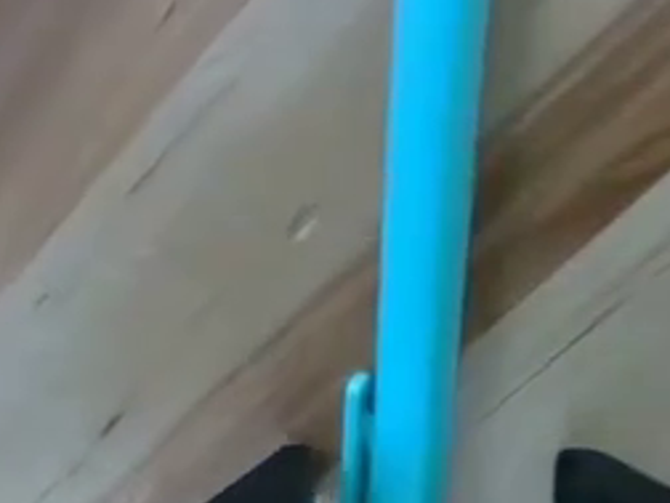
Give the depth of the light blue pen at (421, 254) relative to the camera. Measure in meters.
0.081
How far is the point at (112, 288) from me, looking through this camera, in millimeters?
93
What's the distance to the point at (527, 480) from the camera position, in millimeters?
95
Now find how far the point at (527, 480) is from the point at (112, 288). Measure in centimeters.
5.1
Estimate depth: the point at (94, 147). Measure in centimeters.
8.8
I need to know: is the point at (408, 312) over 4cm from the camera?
yes
